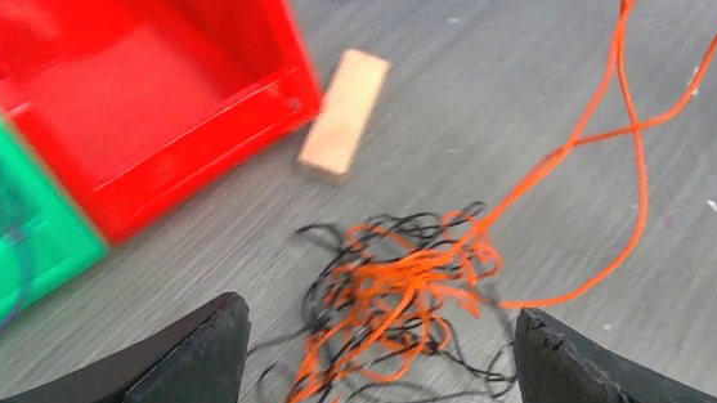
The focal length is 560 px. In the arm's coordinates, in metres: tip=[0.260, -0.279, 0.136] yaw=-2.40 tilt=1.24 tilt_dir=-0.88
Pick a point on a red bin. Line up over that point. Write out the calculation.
Red bin: pixel (124, 37)
Where the gripper would land: (343, 380)
Error right in the image ≈ -0.125 m
Error up in the image ≈ 0.177 m
Image right, in the arm's axes = (cos(yaw), sin(yaw)) = (cos(-2.40), sin(-2.40)) = (-0.737, -0.675)
Image up, in the arm's axes = (-sin(yaw), cos(yaw)) = (0.675, -0.737)
Move = error right × image right + error up × image up = -0.125 × (-0.737, -0.675) + 0.177 × (0.675, -0.737) = (0.212, -0.046) m
Goal = tip + move = (0.260, -0.279) + (0.212, -0.046) = (0.472, -0.325) m
Distance to move = √(0.212² + (-0.046)²) = 0.217 m
Already lined up (within 0.02 m)? 0.217 ≥ 0.02, so no
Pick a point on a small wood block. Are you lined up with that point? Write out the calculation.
Small wood block: pixel (336, 131)
Where the gripper would land: (343, 380)
Error right in the image ≈ -0.009 m
Error up in the image ≈ 0.123 m
Image right, in the arm's axes = (cos(yaw), sin(yaw)) = (cos(-2.40), sin(-2.40)) = (-0.737, -0.675)
Image up, in the arm's axes = (-sin(yaw), cos(yaw)) = (0.675, -0.737)
Move = error right × image right + error up × image up = -0.009 × (-0.737, -0.675) + 0.123 × (0.675, -0.737) = (0.090, -0.085) m
Goal = tip + move = (0.260, -0.279) + (0.090, -0.085) = (0.350, -0.364) m
Distance to move = √(0.090² + (-0.085)²) = 0.124 m
Lined up (within 0.02 m)? 0.124 ≥ 0.02, so no
